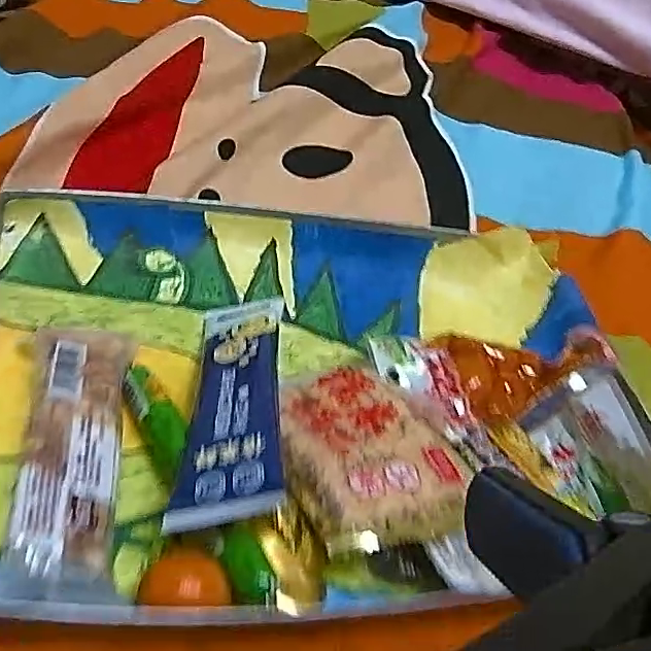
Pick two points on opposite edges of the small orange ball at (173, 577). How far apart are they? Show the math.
Physical size ≈ 3.1 cm
Edges: (143, 577), (228, 577)
Apparent size = 228 − 143 = 85 px
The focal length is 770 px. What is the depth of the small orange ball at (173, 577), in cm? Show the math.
Distance from the camera = focal length × physical size ÷ apparent size = 770 × 3.1 ÷ 85 = 28.1 cm
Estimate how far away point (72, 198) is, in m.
0.422
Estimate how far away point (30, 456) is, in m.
0.285
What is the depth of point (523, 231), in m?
0.483
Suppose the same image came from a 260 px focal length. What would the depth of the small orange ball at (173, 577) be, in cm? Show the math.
Distance from the camera = focal length × physical size ÷ apparent size = 260 × 3.1 ÷ 85 = 9.5 cm
